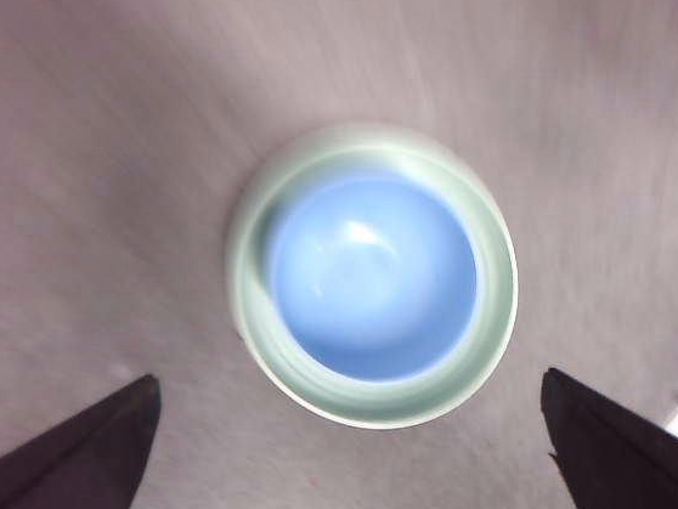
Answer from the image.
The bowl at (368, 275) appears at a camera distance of 15.6in.
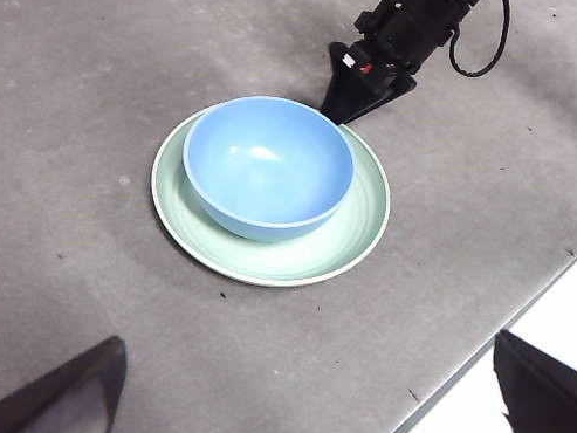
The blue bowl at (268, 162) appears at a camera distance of 18.8in.
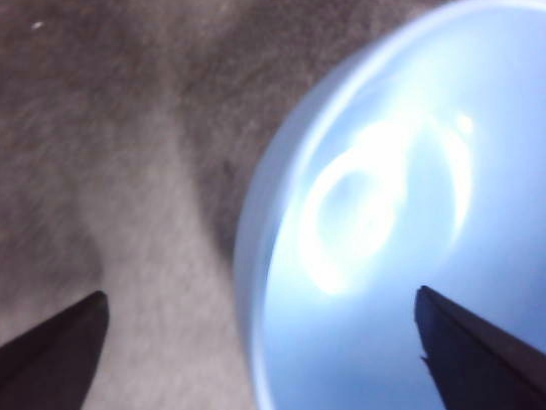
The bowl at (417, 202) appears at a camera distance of 6.4in.
